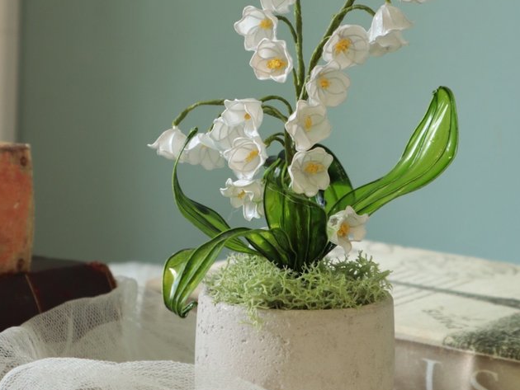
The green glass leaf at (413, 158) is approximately 1.7 centimeters in width.
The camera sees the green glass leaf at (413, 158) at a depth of 64.6 centimeters.
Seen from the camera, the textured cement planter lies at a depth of 62.0 centimeters.
